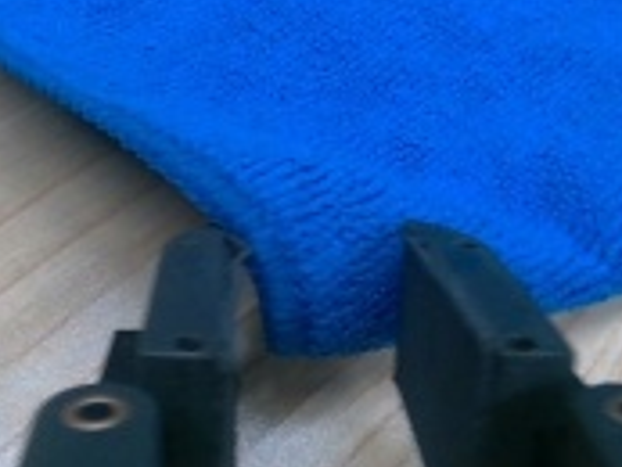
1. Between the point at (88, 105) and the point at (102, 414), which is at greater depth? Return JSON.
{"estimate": "point at (88, 105)"}
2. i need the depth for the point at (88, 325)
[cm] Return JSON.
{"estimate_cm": 11.8}
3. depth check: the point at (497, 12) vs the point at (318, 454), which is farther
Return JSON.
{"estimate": "point at (497, 12)"}
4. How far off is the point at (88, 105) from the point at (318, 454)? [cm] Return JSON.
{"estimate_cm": 6.1}
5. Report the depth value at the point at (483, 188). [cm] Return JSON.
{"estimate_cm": 12.4}
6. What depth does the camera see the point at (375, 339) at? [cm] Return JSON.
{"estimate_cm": 10.4}
